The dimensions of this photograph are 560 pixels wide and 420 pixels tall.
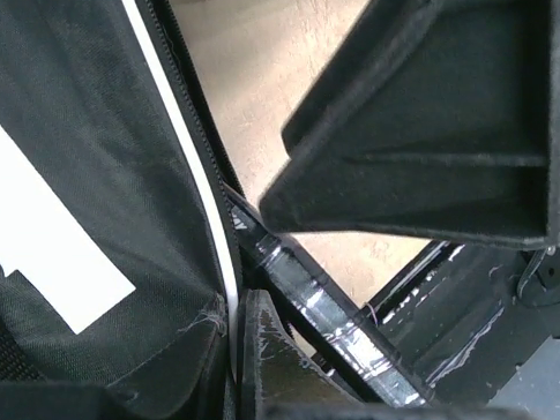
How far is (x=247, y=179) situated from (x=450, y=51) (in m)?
0.190

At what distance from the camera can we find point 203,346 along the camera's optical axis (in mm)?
100

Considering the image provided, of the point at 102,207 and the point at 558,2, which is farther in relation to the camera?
the point at 102,207

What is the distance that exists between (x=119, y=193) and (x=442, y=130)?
11.5 cm

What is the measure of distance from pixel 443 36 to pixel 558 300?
34.7 cm

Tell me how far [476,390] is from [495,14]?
0.324 meters

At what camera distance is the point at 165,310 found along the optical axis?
181mm

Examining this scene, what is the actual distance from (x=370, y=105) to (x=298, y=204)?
37 mm

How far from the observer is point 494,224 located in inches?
4.92

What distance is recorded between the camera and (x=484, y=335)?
361mm

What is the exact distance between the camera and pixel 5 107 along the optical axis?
0.587 ft

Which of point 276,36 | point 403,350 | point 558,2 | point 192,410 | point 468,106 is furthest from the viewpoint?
point 403,350

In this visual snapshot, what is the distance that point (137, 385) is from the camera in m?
0.079

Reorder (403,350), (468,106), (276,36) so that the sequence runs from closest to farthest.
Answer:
(468,106) → (276,36) → (403,350)

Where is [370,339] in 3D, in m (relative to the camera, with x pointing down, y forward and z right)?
(0.048, 0.182, 0.033)

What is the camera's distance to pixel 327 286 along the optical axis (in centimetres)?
18.1

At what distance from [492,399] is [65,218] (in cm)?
33.2

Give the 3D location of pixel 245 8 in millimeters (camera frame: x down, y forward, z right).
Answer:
(-115, 285, -20)

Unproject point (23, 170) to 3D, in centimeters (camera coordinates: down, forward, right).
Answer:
(-1.5, 18.1, -9.5)

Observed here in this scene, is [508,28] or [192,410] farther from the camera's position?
[508,28]

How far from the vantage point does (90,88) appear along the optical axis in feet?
0.580

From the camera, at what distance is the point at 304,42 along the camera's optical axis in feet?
0.985

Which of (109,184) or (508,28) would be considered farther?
(109,184)
